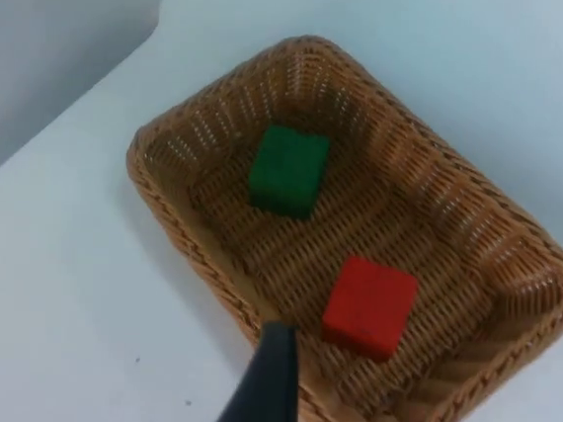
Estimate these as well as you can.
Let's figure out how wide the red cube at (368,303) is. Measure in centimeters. Roughly 4.9 centimeters
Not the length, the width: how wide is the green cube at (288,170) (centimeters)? Roughly 5.2 centimeters
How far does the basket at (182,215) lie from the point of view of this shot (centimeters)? Roughly 43.3 centimeters
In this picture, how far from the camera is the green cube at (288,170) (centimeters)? Roughly 43.8 centimeters
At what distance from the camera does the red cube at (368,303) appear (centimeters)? Roughly 39.0 centimeters
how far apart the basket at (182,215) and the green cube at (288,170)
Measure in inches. Roughly 3.3 inches
